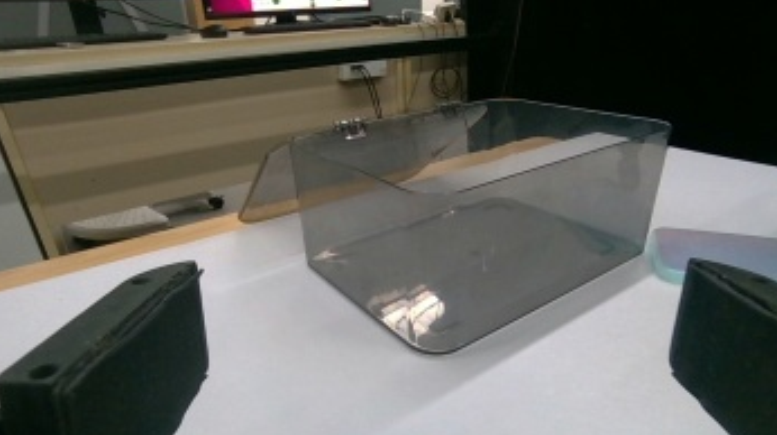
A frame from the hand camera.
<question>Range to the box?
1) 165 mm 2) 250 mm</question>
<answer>2) 250 mm</answer>
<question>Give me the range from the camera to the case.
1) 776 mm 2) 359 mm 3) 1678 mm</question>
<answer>2) 359 mm</answer>
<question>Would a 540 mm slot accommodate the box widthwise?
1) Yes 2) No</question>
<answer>1) Yes</answer>
